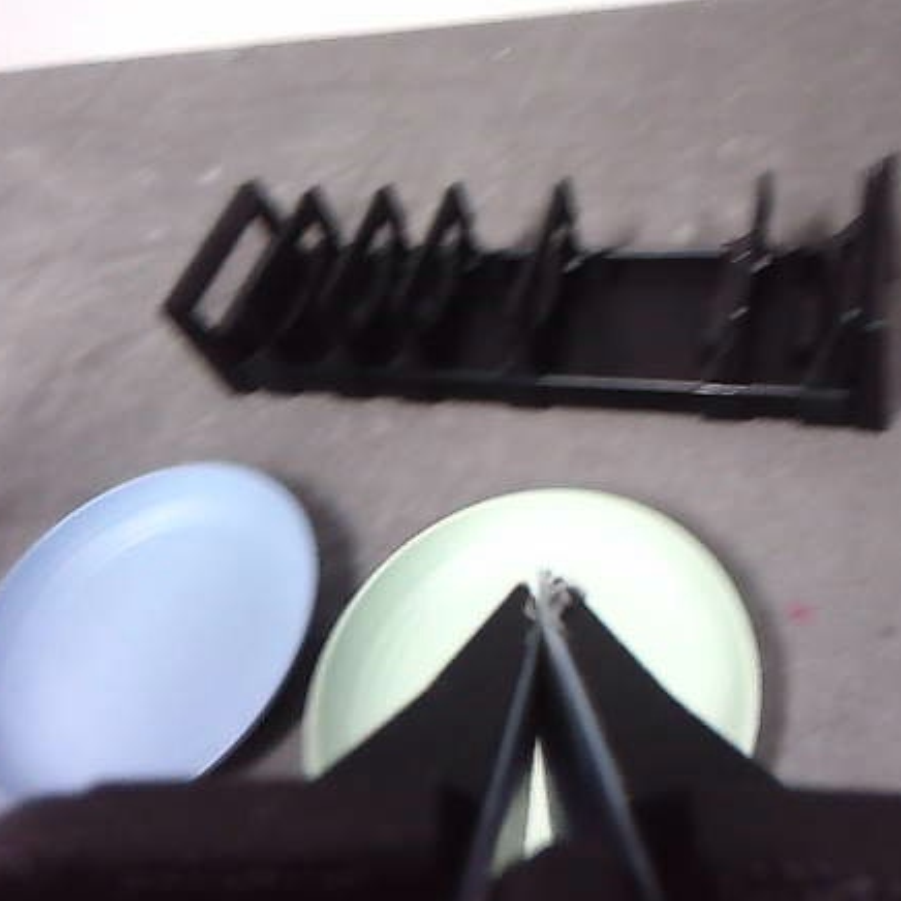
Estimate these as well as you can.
<question>The blue plate at pixel (x=137, y=639) won't move. To reach it, does the black plate rack at pixel (x=753, y=325) go up or down in the image?</question>
<answer>down</answer>
<question>which direction does the black plate rack at pixel (x=753, y=325) need to be dragged to reach the blue plate at pixel (x=137, y=639), right or left?</question>
<answer>left</answer>
<question>After a forward step of 28 cm, would the gripper's fingertips sit short of the black plate rack at pixel (x=753, y=325)? (Y/N)</question>
<answer>Y</answer>
